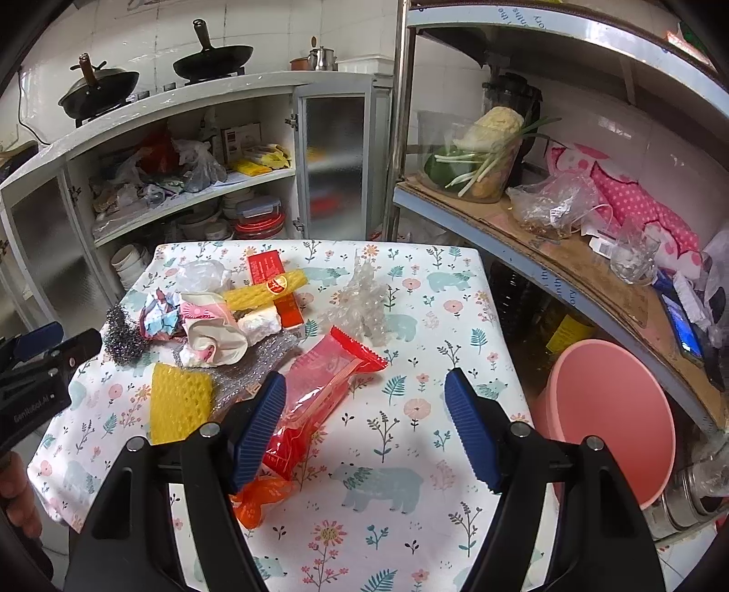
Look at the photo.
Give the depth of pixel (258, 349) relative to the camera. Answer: 0.239 m.
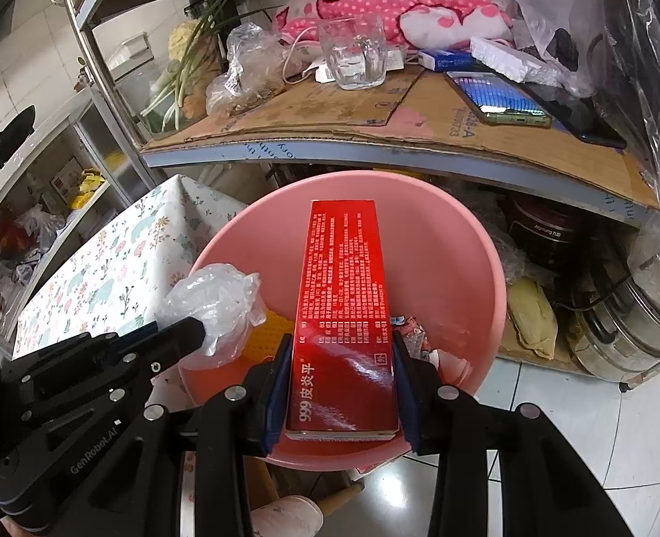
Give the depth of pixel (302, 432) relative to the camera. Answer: 0.089 m.
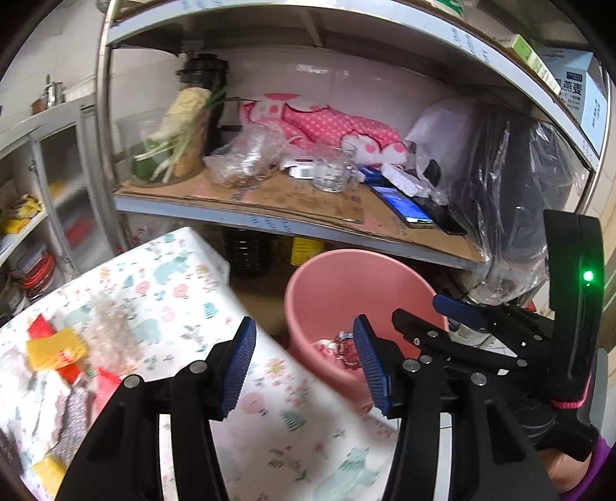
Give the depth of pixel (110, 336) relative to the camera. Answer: 0.174 m.
